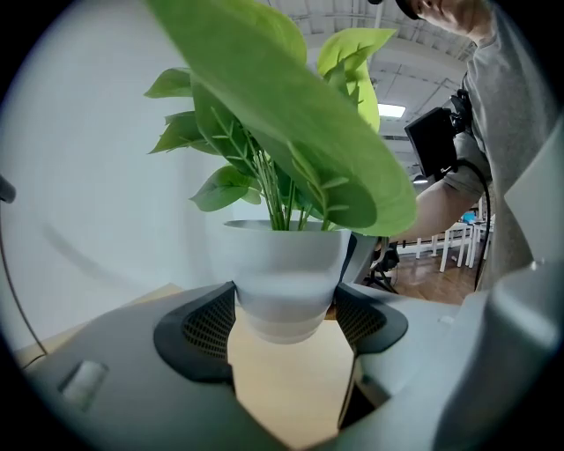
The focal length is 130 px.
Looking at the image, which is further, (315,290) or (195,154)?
(195,154)

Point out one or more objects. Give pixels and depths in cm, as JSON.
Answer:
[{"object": "white pot", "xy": [286, 280], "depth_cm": 6.4}]

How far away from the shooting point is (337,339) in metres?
0.254

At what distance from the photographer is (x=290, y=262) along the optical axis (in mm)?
61

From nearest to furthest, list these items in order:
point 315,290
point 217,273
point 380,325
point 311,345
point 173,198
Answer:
1. point 380,325
2. point 315,290
3. point 311,345
4. point 173,198
5. point 217,273

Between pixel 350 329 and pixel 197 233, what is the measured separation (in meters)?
0.875

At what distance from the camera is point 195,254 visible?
70.5 centimetres

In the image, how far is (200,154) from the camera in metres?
0.733

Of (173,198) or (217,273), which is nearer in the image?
(173,198)

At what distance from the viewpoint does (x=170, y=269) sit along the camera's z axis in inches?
21.18

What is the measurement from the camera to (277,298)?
0.067 meters

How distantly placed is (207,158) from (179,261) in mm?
652

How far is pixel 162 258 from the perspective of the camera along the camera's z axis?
1.661 feet

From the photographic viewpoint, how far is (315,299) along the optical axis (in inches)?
2.77

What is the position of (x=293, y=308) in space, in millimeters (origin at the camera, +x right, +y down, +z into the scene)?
(5, 49, 69)

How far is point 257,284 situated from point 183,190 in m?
0.830

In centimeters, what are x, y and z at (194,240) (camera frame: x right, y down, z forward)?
(-53.2, 10.3, 70.5)

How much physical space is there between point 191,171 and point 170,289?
2.167 ft
